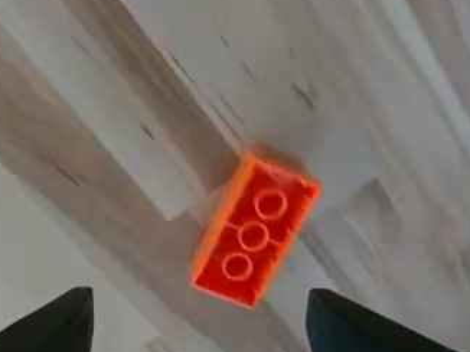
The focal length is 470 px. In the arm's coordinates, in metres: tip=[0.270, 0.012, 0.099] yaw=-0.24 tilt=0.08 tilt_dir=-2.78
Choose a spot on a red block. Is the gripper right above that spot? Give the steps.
Red block: at (254, 230)
Where the gripper would land: (204, 174)
Gap right in the picture ≈ 0.022 m
Gap up in the picture ≈ -0.019 m
Picture right, in the arm's axes = (cos(yaw), sin(yaw)) = (cos(-0.24), sin(-0.24)) = (0.971, -0.238)
Picture up, in the arm's axes = (-sin(yaw), cos(yaw)) = (0.238, 0.971)
Move = gap right × picture right + gap up × picture up = 0.022 × (0.971, -0.238) + (-0.019) × (0.238, 0.971) = (0.017, -0.024) m
Goal = tip + move = (0.270, 0.012) + (0.017, -0.024) = (0.287, -0.012) m
Length of the move = √(0.017² + (-0.024)²) = 0.029 m
Lined up (within 0.02 m)? 0.029 ≥ 0.02, so no
